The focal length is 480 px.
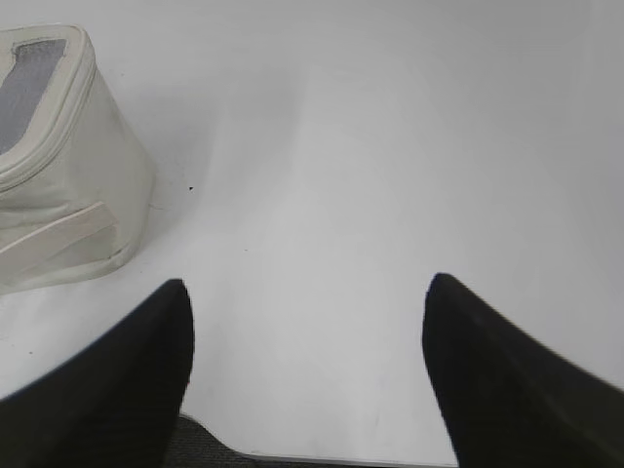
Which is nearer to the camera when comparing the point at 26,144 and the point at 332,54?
the point at 26,144

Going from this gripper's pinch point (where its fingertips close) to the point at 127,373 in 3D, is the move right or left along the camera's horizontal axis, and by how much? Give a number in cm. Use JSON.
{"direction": "left", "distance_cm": 3.1}

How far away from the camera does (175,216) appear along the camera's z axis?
0.432 m

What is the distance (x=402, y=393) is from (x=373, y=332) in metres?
0.046

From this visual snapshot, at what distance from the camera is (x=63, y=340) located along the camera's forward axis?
37.3 cm

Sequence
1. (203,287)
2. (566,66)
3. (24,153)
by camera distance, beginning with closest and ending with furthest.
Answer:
(24,153), (203,287), (566,66)

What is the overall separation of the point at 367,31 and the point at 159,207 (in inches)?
12.27

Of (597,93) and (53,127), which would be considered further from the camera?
(597,93)

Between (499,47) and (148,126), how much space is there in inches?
15.07

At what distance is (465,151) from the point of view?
44.2 centimetres

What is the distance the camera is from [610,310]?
347 mm

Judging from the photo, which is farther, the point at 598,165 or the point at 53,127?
the point at 598,165

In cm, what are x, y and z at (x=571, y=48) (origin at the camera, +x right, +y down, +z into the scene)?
(27.1, -17.7, 50.7)

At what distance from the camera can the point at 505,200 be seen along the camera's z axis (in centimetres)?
40.8

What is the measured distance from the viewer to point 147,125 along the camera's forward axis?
1.647 ft

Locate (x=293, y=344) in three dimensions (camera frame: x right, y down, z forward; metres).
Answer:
(-0.015, 0.095, 0.354)

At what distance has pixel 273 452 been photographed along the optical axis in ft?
1.034

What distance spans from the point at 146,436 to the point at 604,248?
383 millimetres

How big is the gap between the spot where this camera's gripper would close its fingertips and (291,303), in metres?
0.256

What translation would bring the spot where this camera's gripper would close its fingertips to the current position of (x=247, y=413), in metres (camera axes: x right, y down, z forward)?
(-0.045, 0.110, 0.209)

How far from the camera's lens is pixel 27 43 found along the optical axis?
0.343 metres

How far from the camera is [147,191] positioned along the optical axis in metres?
0.429

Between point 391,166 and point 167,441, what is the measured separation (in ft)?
1.198

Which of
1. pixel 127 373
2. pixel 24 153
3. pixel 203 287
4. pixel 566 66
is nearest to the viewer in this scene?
pixel 127 373

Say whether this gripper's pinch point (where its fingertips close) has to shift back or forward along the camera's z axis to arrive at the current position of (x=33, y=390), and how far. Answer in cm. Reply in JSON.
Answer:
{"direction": "back", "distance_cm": 4.7}

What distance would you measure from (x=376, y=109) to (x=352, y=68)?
0.226ft

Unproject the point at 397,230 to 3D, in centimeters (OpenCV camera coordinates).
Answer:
(7.0, 1.2, 40.1)
